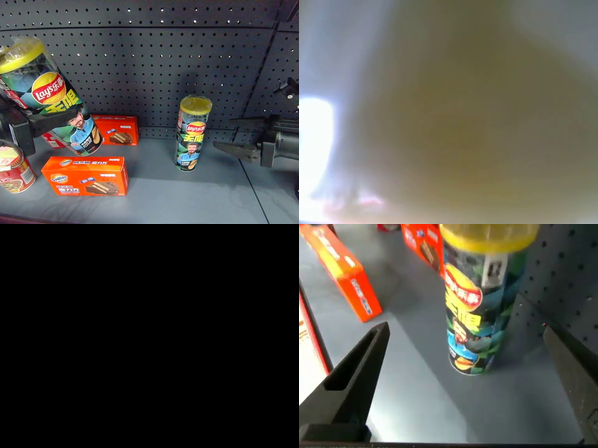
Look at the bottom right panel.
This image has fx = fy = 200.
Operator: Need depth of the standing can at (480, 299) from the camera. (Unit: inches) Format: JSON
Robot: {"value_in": 6.6}
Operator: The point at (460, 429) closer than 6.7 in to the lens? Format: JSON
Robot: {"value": false}
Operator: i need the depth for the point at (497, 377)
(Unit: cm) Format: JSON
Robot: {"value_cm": 30.1}
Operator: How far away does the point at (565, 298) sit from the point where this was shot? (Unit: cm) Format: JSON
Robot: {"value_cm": 25.5}
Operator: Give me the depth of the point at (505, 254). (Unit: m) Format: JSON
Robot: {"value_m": 0.137}
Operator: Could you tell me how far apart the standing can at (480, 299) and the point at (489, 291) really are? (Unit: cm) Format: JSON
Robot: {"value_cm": 1.1}
